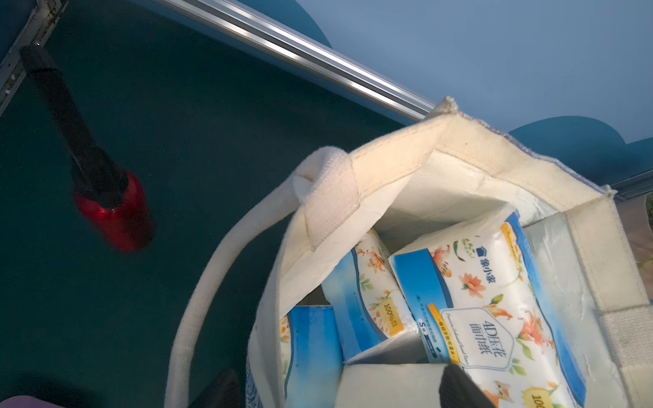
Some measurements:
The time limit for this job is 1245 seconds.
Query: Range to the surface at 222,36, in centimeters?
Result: 43.3 cm
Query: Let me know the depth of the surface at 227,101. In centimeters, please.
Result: 41.1 cm
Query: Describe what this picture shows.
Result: An open cream-coloured bag filled with floral-patterned packs sits on a dark green surface, with a red and black object to the left and a pale blue panel behind.
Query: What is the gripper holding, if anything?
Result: Nothing clearly held
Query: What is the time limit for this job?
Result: The time limit for this job is 1245 seconds.
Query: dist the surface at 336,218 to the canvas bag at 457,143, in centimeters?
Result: 9.3 cm
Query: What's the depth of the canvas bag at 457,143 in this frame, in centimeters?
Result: 17.2 cm
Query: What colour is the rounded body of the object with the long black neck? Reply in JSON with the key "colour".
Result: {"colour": "red"}
